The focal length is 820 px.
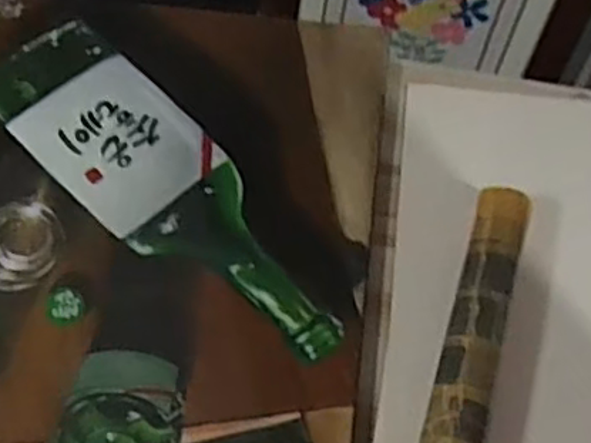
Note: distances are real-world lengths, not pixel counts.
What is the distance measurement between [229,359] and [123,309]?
9.6 centimetres

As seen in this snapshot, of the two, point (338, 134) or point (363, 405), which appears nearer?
point (363, 405)

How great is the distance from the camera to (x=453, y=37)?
1400mm

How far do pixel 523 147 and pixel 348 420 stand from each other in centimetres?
29.5

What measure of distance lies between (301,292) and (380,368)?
87 mm

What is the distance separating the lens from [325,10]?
4.622 feet

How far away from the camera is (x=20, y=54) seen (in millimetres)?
758

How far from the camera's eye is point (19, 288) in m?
0.64

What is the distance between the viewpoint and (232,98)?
2.470 feet

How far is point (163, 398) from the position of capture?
61.4 cm

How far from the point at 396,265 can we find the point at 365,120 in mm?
137

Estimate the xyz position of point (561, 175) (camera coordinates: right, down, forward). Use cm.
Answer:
(22.4, -3.8, 73.2)

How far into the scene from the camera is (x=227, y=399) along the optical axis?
0.62 metres

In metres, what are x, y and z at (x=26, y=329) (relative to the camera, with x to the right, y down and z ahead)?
(-0.216, 0.086, 0.627)

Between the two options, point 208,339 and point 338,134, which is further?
point 338,134

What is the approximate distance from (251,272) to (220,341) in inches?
2.53

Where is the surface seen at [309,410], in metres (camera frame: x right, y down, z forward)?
(0.009, 0.144, 0.615)

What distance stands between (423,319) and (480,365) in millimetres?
66

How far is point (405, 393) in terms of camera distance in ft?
2.06

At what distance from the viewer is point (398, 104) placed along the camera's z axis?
2.524ft
